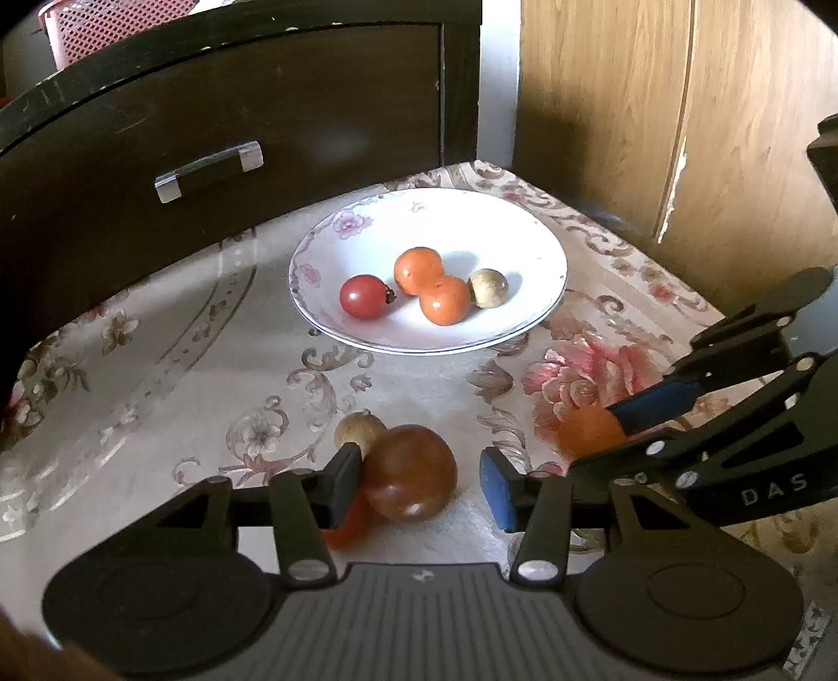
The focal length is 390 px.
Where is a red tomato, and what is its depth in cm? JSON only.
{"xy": [365, 296], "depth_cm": 23.1}
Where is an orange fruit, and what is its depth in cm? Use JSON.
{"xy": [417, 265], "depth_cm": 23.9}
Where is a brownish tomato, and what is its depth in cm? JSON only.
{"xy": [408, 479], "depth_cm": 14.0}
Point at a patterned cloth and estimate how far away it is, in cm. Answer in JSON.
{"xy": [144, 388], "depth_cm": 21.8}
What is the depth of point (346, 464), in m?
0.127
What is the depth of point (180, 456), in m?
0.189
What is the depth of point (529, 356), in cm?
23.2
